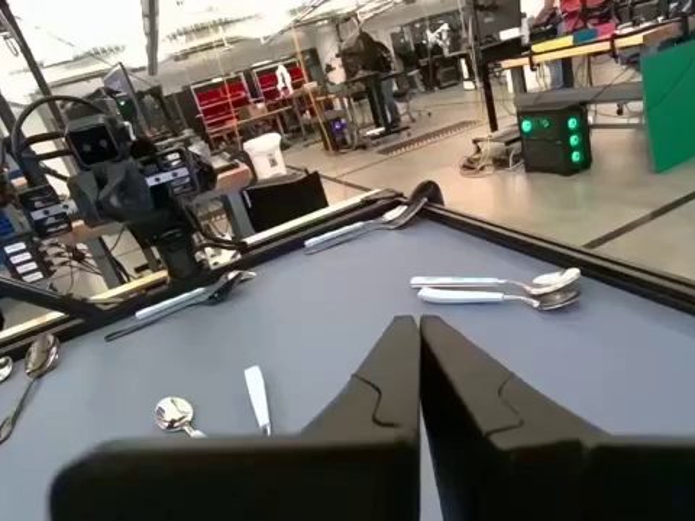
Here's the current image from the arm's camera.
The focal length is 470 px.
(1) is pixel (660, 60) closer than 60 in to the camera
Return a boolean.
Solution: false
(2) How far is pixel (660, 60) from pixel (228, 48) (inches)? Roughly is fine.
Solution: 141 in
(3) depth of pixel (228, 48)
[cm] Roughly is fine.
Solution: It's 449 cm away.
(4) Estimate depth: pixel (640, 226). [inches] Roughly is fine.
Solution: That's 88 in.
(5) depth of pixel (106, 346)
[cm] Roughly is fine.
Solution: Maybe 63 cm.
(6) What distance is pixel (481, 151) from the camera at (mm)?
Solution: Estimated at 4009 mm.
